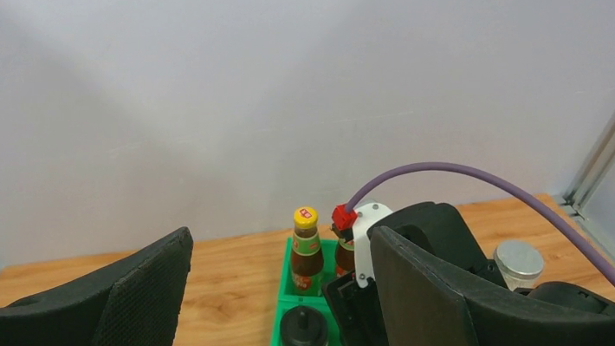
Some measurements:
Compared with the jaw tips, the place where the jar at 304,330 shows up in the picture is lower.
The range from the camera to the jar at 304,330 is 47.1 centimeters.
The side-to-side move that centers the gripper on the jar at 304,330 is 2.7 centimeters right.
